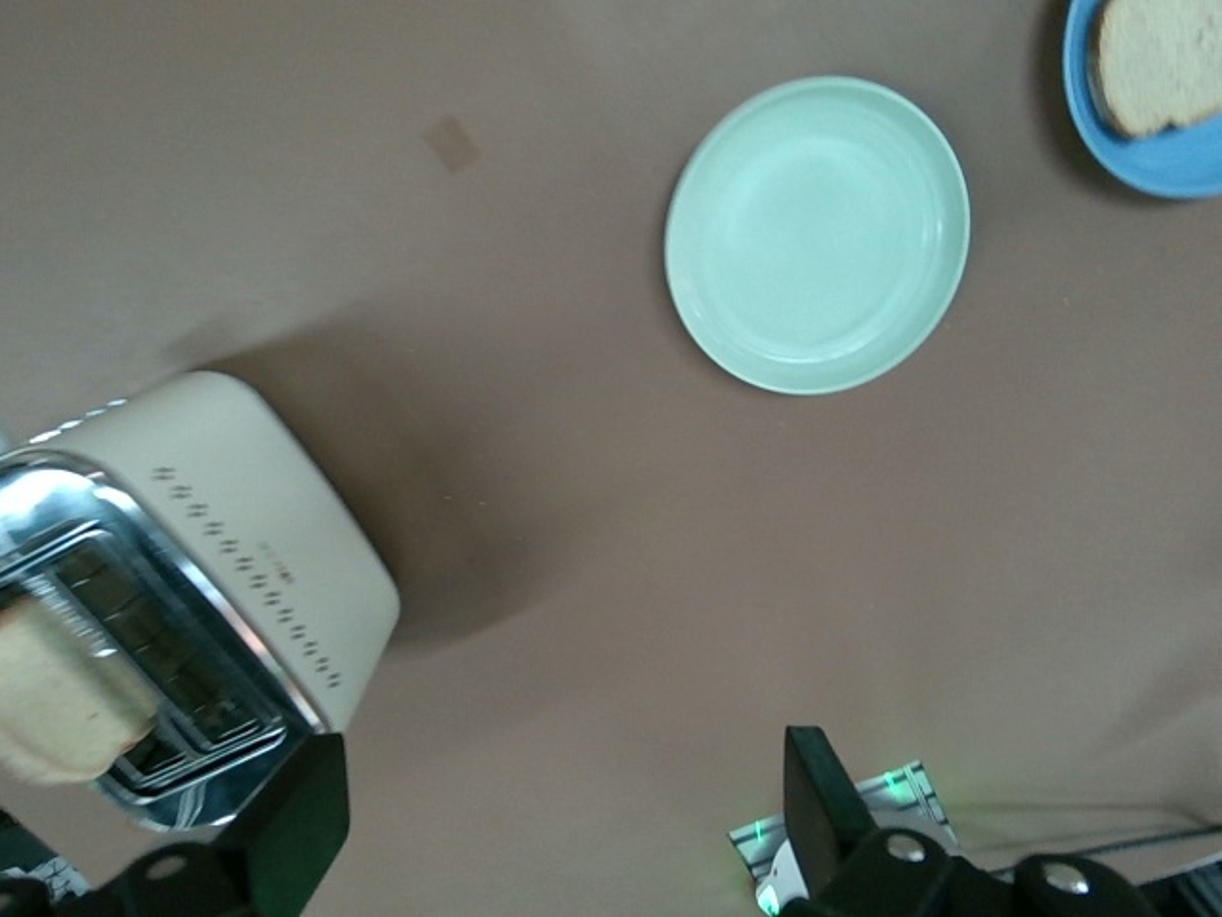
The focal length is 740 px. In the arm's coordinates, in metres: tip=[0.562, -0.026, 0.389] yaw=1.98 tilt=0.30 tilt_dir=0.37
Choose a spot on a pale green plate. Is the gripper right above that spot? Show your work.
Pale green plate: pixel (816, 224)
Where the gripper would land: (607, 343)
Error right in the image ≈ 0.142 m
Error up in the image ≈ 0.080 m
Image right, in the arm's axes = (cos(yaw), sin(yaw)) = (cos(1.98), sin(1.98)) = (-0.398, 0.917)
Image up, in the arm's axes = (-sin(yaw), cos(yaw)) = (-0.917, -0.398)
Move = error right × image right + error up × image up = 0.142 × (-0.398, 0.917) + 0.080 × (-0.917, -0.398) = (-0.130, 0.098) m
New position = tip + move = (0.562, -0.026) + (-0.130, 0.098) = (0.432, 0.072) m
Distance to move = √((-0.130)² + 0.098²) = 0.163 m
Lined up (within 0.02 m)? 0.163 ≥ 0.02, so no
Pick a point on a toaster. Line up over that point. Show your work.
Toaster: pixel (172, 524)
Where the gripper would land: (607, 343)
Error right in the image ≈ -0.229 m
Error up in the image ≈ -0.055 m
Image right, in the arm's axes = (cos(yaw), sin(yaw)) = (cos(1.98), sin(1.98)) = (-0.398, 0.917)
Image up, in the arm's axes = (-sin(yaw), cos(yaw)) = (-0.917, -0.398)
Move = error right × image right + error up × image up = -0.229 × (-0.398, 0.917) + (-0.055) × (-0.917, -0.398) = (0.142, -0.188) m
New position = tip + move = (0.562, -0.026) + (0.142, -0.188) = (0.704, -0.214) m
Distance to move = √(0.142² + (-0.188)²) = 0.236 m
Lined up to begin with (within 0.02 m)? 0.236 ≥ 0.02, so no
